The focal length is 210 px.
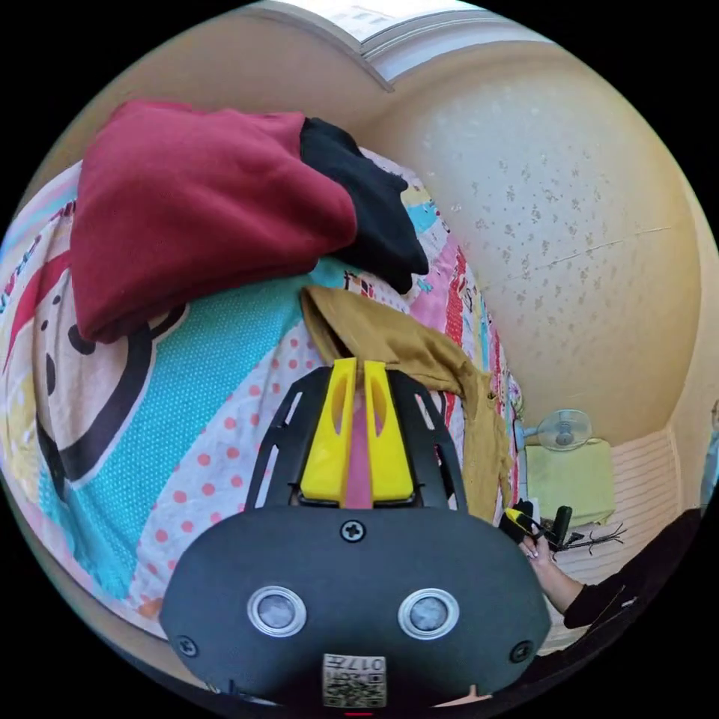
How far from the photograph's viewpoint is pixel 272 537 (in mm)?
43

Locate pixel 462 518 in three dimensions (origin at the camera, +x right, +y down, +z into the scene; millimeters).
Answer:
(28, 44, 47)

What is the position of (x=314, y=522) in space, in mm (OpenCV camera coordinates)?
(-14, 43, 48)

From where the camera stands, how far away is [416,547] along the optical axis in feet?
0.138

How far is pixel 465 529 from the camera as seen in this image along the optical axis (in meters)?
0.045

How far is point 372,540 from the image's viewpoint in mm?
44

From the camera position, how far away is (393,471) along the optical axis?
0.226 feet

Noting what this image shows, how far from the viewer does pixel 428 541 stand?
0.141ft

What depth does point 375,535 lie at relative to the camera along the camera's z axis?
4.5 cm

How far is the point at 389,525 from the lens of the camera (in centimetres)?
4.7

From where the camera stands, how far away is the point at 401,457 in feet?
0.241

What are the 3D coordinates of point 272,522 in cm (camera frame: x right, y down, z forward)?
(-2.6, 4.4, 4.6)
